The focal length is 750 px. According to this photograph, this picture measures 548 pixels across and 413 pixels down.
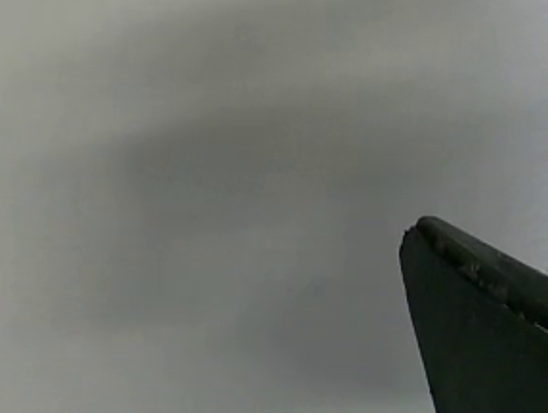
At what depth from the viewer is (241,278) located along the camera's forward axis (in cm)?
23.7

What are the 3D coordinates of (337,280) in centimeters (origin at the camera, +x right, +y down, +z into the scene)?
(1.8, 2.1, 23.1)

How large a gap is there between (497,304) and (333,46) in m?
0.115

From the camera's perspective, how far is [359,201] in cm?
22.2

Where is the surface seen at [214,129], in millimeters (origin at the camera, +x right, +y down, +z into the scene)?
(-18, -24, 224)

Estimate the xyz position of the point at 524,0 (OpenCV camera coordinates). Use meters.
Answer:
(0.064, -0.053, 0.196)

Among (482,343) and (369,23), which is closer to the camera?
(482,343)

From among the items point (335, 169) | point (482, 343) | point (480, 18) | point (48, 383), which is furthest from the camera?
point (48, 383)

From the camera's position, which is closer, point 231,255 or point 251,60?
point 251,60

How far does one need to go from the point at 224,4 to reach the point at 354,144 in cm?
5.5

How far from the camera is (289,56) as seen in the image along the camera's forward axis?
0.213 m

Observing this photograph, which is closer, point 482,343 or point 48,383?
point 482,343

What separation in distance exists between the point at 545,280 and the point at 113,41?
0.497ft

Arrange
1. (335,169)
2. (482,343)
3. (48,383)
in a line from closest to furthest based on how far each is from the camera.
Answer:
(482,343) < (335,169) < (48,383)

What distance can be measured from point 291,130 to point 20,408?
0.477 ft

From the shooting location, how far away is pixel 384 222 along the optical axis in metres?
0.222

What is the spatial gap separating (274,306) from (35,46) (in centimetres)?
11.1

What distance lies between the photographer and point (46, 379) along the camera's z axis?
265 millimetres

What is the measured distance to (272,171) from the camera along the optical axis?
8.82 inches

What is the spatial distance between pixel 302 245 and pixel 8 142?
0.102m

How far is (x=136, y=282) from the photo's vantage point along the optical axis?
245mm

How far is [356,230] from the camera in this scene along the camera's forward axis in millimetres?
225

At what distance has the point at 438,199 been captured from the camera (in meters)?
0.217
